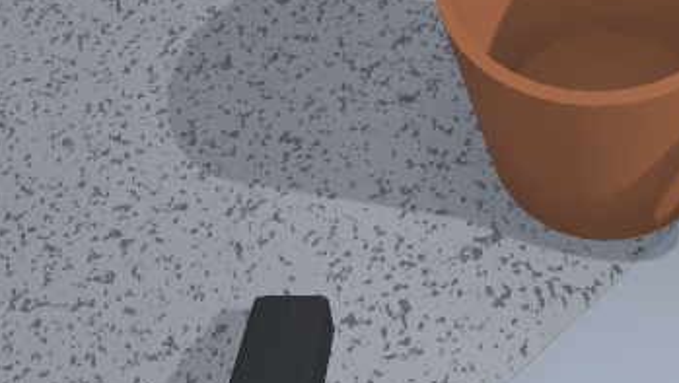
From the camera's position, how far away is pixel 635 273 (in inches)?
7.82

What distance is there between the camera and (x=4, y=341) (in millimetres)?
254

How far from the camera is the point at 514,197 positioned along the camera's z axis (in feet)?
0.695

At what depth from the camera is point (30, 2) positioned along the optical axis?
12.18 inches

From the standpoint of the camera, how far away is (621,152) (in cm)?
15.1

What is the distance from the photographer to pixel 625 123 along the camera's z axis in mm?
139

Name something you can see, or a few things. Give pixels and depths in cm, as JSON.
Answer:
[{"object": "mug", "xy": [627, 10], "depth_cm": 20.9}]

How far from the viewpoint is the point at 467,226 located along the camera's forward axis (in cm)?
21.8
